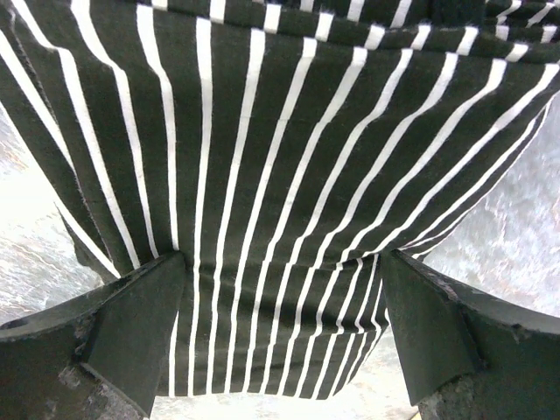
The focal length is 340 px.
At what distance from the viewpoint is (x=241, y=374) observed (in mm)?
172

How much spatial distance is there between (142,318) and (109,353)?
0.75 inches

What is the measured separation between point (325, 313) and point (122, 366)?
88 millimetres

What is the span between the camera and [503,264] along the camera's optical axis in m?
0.167

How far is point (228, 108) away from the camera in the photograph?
10.2cm

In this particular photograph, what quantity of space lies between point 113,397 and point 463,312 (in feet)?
0.297

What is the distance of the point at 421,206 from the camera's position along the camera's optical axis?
4.88 inches

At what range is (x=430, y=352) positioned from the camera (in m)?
0.097

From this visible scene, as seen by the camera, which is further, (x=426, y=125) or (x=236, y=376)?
(x=236, y=376)

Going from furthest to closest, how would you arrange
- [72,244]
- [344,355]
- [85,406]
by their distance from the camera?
[344,355]
[72,244]
[85,406]

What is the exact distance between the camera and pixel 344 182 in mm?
120

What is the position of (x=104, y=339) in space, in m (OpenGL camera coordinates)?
(-0.045, -0.032, -0.083)

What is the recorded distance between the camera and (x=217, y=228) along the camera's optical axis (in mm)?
131

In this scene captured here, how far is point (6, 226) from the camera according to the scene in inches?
5.39

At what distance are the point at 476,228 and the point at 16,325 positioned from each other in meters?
0.162

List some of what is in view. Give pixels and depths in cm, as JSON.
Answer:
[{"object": "striped cloth", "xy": [280, 149], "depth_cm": 11.2}]

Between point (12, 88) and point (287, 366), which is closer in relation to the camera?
point (12, 88)

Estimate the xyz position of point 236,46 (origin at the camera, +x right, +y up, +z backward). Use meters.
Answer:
(-0.013, 0.042, -0.089)
